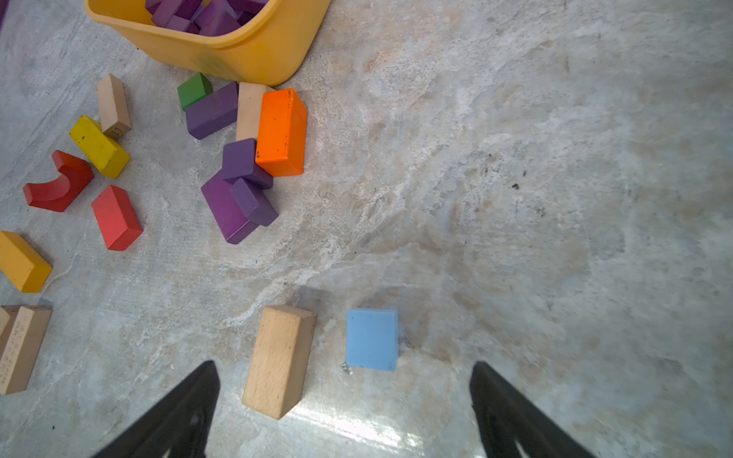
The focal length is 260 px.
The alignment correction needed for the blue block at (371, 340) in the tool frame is 13 mm to the right and 55 mm down.
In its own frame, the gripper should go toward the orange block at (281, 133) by 62 mm to the left and 57 mm up.
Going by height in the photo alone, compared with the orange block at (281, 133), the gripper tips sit lower.
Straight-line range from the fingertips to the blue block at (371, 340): 85 mm.
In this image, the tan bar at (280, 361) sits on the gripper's left.
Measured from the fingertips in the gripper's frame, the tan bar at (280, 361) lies 52 mm to the left, 77 mm down and 65 mm forward.
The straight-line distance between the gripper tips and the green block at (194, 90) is 322 mm.
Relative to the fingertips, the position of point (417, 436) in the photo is lower.
